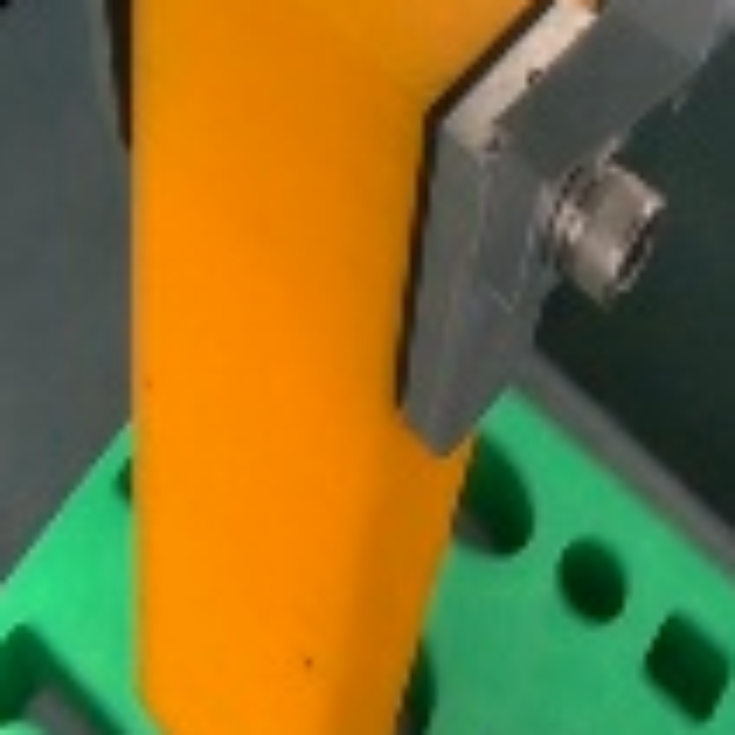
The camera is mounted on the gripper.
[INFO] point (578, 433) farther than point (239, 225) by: 34.8 cm.
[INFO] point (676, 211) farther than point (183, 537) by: 25.9 cm.
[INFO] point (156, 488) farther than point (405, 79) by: 6.9 cm.
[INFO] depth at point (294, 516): 16.0 cm.
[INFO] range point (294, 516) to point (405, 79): 6.2 cm.
